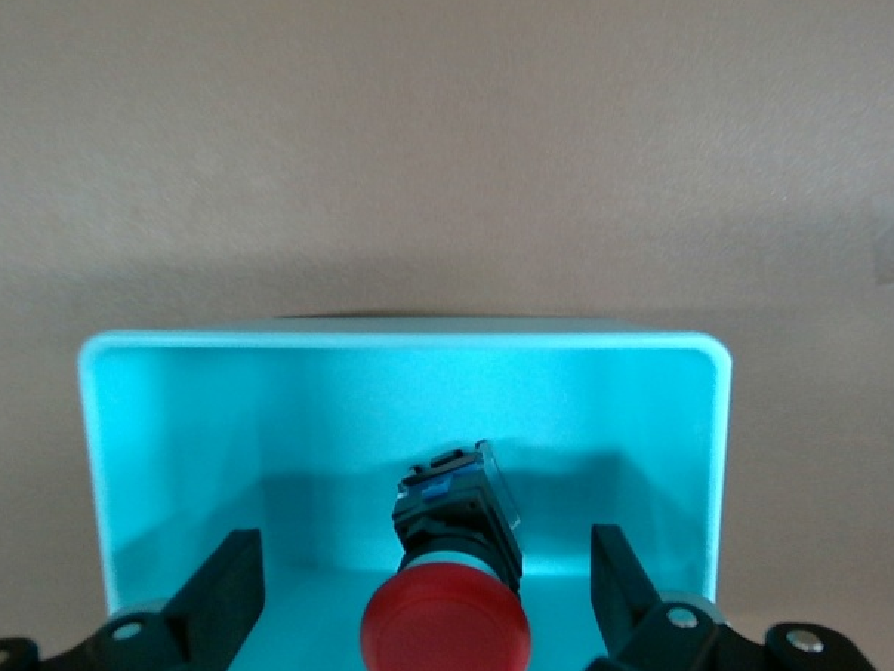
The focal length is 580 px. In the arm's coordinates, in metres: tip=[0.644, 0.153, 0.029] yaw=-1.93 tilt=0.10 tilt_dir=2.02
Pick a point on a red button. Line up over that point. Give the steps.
Red button: at (444, 628)
Spot straight below the gripper: (428, 541)
Gap right in the picture ≈ 0.009 m
Gap up in the picture ≈ 0.002 m
Picture right, in the arm's axes = (cos(yaw), sin(yaw)) = (cos(-1.93), sin(-1.93)) = (-0.352, -0.936)
Picture up, in the arm's axes = (-sin(yaw), cos(yaw)) = (0.936, -0.352)
Move = gap right * picture right + gap up * picture up = 0.009 * (-0.352, -0.936) + 0.002 * (0.936, -0.352) = (-0.001, -0.009) m
Goal = tip + move = (0.644, 0.153) + (-0.001, -0.009) = (0.643, 0.144) m
Length of the move = sqrt((-0.001)^2 + (-0.009)^2) = 0.009 m
Lined up before moving (within 0.02 m)? 0.009 < 0.02, so yes
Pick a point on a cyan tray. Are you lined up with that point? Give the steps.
Cyan tray: at (401, 393)
Spot straight below the gripper: (428, 541)
Gap right in the picture ≈ -0.014 m
Gap up in the picture ≈ 0.032 m
Picture right, in the arm's axes = (cos(yaw), sin(yaw)) = (cos(-1.93), sin(-1.93)) = (-0.352, -0.936)
Picture up, in the arm's axes = (-sin(yaw), cos(yaw)) = (0.936, -0.352)
Move = gap right * picture right + gap up * picture up = -0.014 * (-0.352, -0.936) + 0.032 * (0.936, -0.352) = (0.035, 0.002) m
Goal = tip + move = (0.644, 0.153) + (0.035, 0.002) = (0.679, 0.155) m
Length of the move = sqrt(0.035^2 + 0.002^2) = 0.035 m
Lined up (within 0.02 m)? 0.035 >= 0.02, so no
